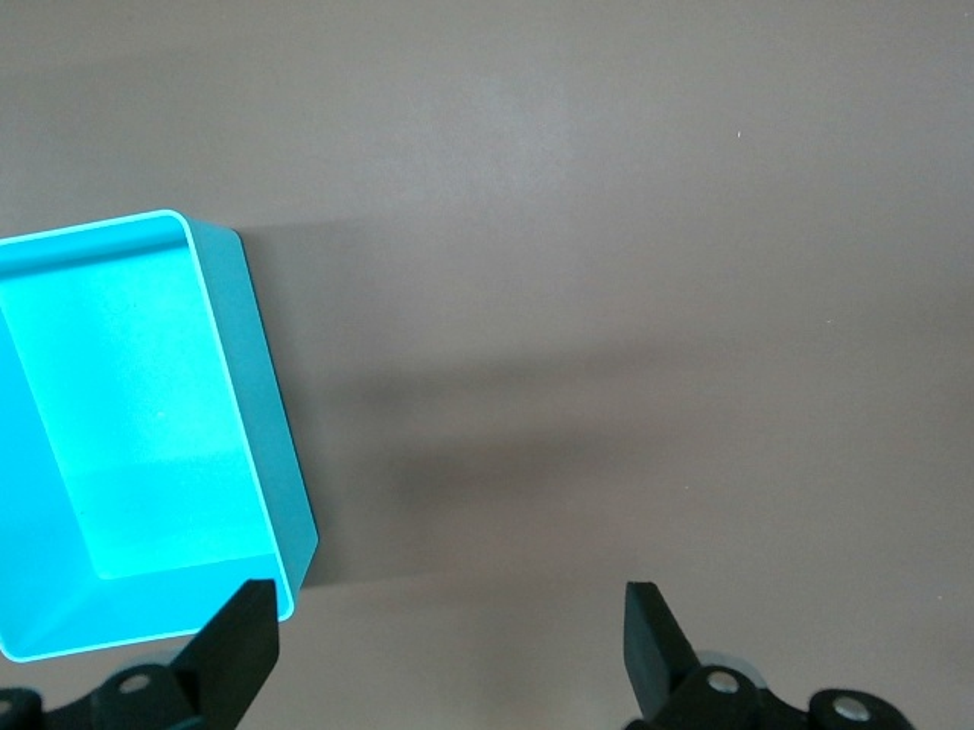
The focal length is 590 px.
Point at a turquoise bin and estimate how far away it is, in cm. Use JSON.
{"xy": [154, 493], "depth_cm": 54.6}
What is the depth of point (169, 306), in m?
0.507
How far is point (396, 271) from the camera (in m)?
0.502
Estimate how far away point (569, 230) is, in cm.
49.5
